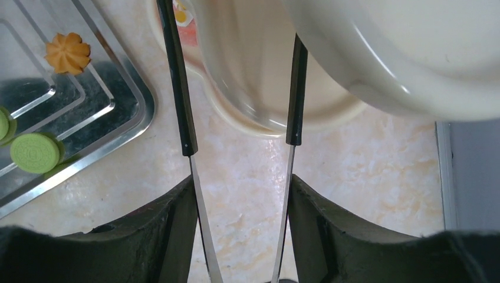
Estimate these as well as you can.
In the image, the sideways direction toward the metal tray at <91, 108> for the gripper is left.
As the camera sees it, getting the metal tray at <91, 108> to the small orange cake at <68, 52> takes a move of 11 mm to the left, 56 mm up and 21 mm back.
